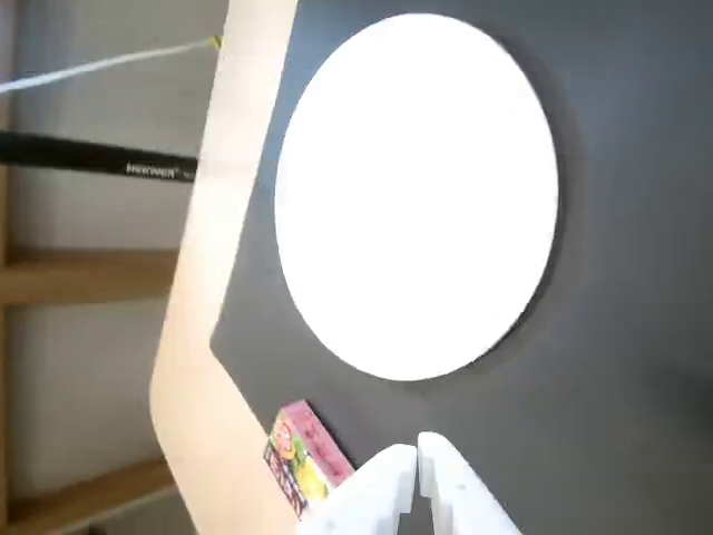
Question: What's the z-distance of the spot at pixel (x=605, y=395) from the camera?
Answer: 6.0 in

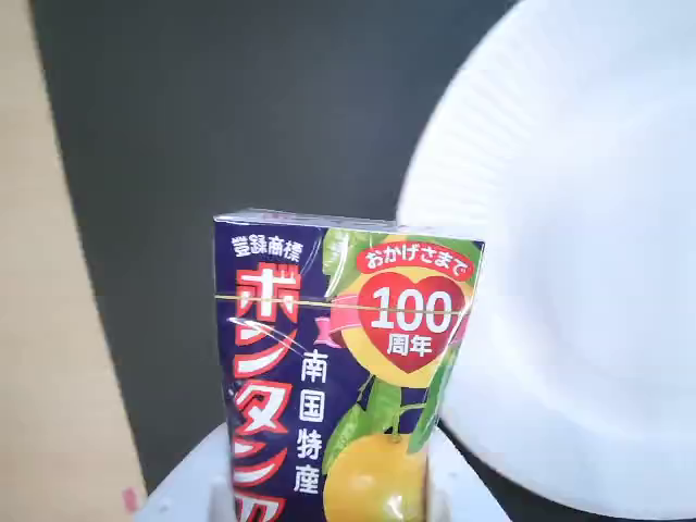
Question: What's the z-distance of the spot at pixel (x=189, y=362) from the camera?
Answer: 6.1 in

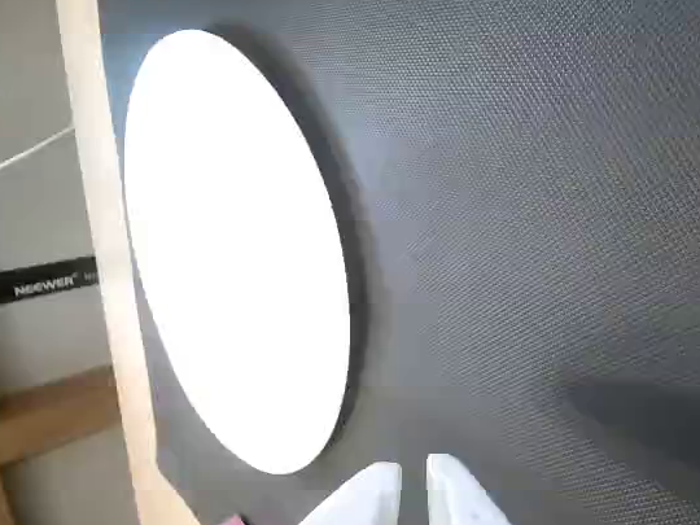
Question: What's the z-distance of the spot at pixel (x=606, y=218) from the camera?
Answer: 3.4 in

